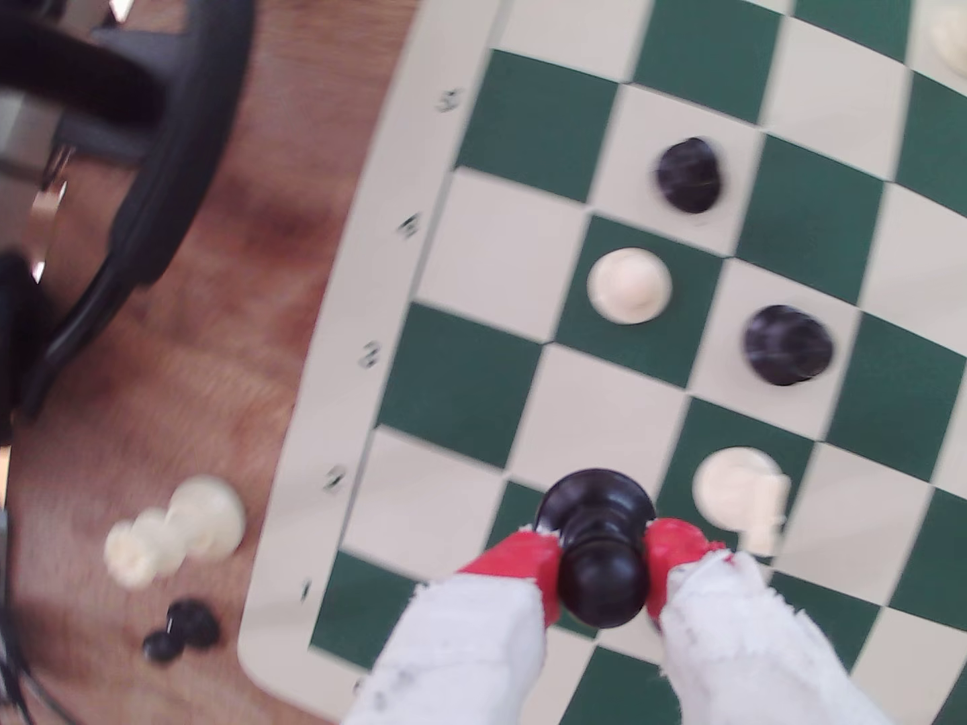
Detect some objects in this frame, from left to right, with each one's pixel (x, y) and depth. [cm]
1. white chess piece: [205, 518]; 20.4 cm
2. white chess piece: [630, 286]; 20.4 cm
3. white chess piece: [743, 491]; 20.3 cm

